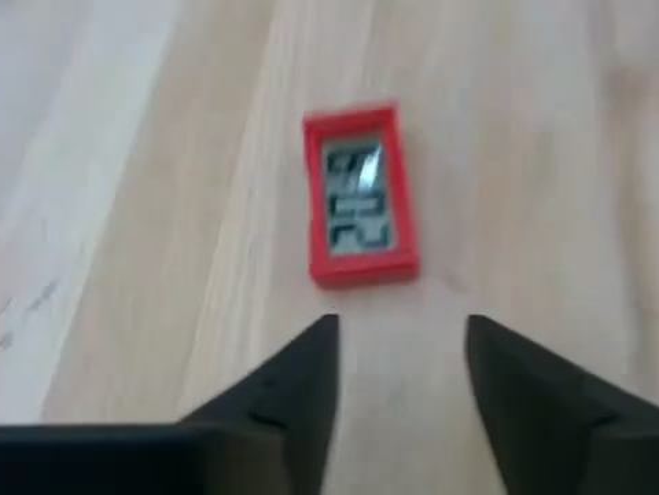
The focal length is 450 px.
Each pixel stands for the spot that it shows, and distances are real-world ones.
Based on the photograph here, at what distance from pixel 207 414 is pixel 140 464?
2.6 cm

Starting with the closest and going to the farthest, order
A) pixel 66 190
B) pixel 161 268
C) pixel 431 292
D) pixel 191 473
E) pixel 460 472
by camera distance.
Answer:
pixel 191 473
pixel 460 472
pixel 431 292
pixel 161 268
pixel 66 190

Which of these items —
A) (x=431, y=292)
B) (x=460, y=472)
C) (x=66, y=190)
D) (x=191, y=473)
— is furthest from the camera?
(x=66, y=190)

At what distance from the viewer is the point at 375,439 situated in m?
0.13

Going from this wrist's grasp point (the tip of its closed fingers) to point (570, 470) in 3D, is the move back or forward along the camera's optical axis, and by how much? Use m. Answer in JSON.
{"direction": "back", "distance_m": 0.048}

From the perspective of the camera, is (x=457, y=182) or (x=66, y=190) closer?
(x=457, y=182)

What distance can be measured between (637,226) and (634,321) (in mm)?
32

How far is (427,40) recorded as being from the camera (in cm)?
18.1

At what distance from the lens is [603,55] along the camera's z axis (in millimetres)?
163

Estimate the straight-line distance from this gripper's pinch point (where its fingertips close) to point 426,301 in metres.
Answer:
0.04

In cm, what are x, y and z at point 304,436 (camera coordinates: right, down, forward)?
(-0.4, 2.9, 6.9)

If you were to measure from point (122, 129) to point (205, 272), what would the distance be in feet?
0.26

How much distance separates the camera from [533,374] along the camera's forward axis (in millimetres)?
72

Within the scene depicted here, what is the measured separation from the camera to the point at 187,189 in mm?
174

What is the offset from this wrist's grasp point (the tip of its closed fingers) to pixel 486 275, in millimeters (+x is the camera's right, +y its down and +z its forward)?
(33, -11, 32)

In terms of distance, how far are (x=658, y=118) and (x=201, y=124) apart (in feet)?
0.57

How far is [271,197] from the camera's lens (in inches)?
6.53

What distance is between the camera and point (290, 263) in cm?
15.5

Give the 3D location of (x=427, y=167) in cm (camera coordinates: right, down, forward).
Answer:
(3.6, -2.9, 15.9)

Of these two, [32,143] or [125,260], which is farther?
[32,143]

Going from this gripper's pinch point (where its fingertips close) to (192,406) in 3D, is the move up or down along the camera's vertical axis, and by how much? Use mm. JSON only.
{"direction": "down", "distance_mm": 30}

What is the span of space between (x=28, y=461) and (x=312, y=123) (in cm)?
13.9

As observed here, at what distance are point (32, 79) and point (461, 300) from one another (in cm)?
21.4

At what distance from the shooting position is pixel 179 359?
0.488 feet

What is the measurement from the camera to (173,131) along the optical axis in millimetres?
186

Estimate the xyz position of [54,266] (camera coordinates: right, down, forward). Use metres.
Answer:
(-0.102, 0.007, 0.172)

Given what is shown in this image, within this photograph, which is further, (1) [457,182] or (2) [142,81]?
(2) [142,81]
